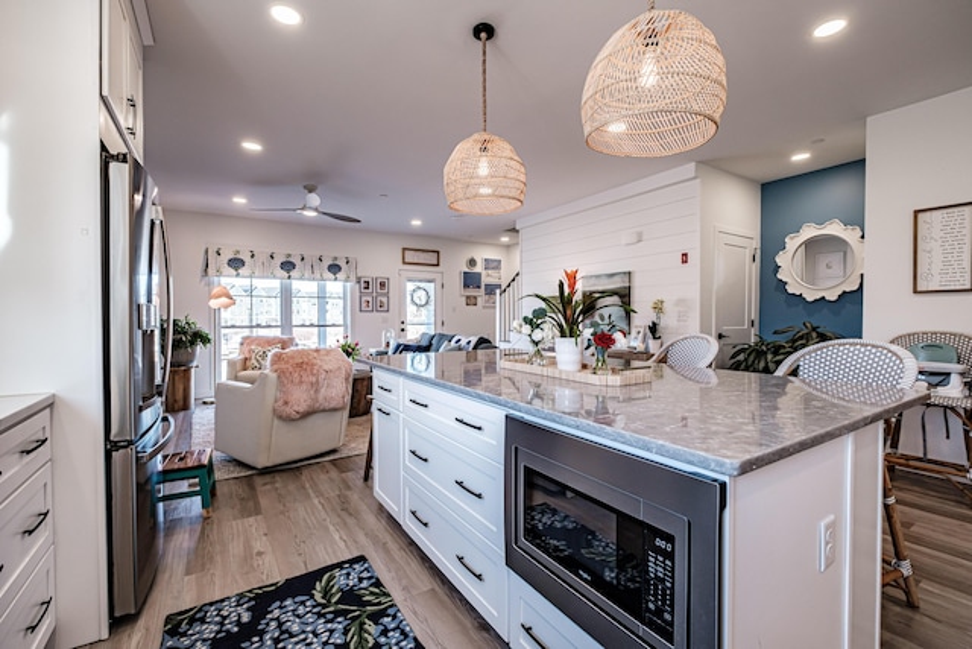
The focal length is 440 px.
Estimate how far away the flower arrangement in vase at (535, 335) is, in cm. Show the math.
Opposite edges: (538, 307), (538, 364)
Physical size ≈ 27.7 cm
Apparent size = 364 − 307 = 57 px
Distance from the camera = focal length × physical size ÷ apparent size = 440 × 27.7 ÷ 57 = 213.8 cm
